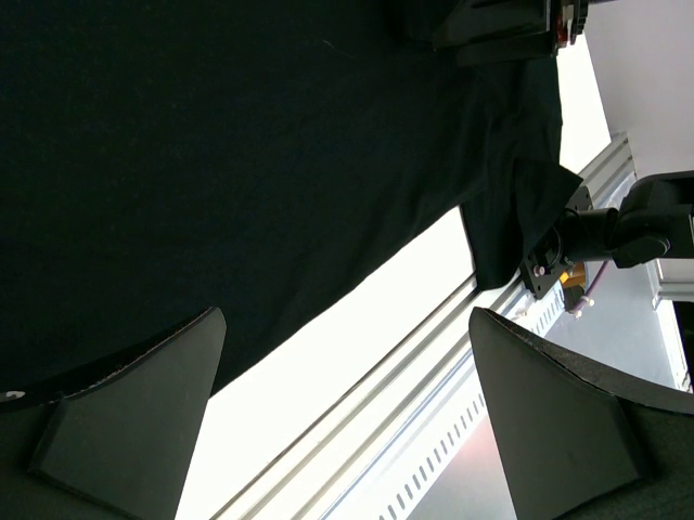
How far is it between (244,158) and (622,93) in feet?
2.222

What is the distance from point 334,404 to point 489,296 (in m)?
0.218

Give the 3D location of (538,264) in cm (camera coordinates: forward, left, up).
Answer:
(49.3, -22.1, 0.2)

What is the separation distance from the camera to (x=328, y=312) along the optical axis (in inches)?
12.73

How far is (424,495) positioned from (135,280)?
30.9 cm

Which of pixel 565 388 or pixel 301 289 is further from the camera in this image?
pixel 301 289

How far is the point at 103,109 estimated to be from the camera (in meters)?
0.229

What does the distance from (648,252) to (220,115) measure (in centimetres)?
42.3

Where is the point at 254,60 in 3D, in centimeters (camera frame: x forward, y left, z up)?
(28.4, 6.3, 13.9)

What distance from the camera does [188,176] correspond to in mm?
256

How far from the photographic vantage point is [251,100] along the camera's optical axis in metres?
0.282

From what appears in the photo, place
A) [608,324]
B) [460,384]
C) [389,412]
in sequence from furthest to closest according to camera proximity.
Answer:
[608,324], [460,384], [389,412]

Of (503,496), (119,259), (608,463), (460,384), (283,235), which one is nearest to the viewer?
(608,463)

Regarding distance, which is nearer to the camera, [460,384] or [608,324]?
[460,384]

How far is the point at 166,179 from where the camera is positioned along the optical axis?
0.248m

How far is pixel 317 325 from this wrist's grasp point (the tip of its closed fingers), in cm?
17.1

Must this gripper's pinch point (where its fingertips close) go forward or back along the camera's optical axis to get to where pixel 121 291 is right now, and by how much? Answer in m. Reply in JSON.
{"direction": "forward", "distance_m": 0.084}

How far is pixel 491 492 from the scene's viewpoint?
0.444m

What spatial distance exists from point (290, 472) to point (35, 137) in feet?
0.840

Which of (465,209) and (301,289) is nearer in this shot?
(301,289)

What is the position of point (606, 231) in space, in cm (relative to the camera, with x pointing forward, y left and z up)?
(47.6, -29.1, 4.0)

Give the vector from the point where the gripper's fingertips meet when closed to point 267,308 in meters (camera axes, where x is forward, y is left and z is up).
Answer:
(0.140, 0.054, -0.011)

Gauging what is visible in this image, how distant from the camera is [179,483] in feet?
0.372

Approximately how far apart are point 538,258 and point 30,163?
18.75 inches

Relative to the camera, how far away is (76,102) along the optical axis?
221 millimetres

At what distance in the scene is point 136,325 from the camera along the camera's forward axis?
23.8 cm

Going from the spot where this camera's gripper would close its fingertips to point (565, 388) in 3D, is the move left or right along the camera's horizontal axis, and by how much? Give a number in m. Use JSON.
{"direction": "right", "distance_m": 0.045}
